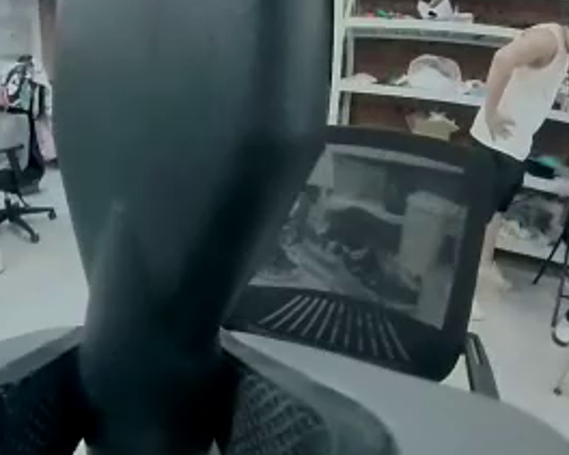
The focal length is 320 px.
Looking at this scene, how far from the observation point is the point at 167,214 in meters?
0.07

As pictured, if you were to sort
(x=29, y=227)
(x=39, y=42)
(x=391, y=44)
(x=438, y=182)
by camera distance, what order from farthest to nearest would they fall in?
(x=39, y=42)
(x=391, y=44)
(x=29, y=227)
(x=438, y=182)

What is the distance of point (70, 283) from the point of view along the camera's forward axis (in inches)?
61.84

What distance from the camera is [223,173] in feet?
0.21

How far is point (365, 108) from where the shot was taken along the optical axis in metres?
2.85

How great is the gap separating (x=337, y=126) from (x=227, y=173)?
673 mm

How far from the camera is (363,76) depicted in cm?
259.0

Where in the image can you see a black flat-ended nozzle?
(175, 46)

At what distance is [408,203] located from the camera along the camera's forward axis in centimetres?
69.0

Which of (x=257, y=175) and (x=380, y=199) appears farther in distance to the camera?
(x=380, y=199)

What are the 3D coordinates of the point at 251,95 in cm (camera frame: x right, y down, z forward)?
(-0.5, -2.5, 6.2)

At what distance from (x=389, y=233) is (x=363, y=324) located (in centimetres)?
19.1

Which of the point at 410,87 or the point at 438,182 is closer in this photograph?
the point at 438,182

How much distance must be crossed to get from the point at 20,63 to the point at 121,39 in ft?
8.17

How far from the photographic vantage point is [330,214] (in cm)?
71.4

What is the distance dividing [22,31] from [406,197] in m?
6.08

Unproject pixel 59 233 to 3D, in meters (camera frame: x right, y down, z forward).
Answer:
(-1.559, 0.095, 1.949)

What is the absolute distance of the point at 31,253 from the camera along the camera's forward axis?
66.63 inches
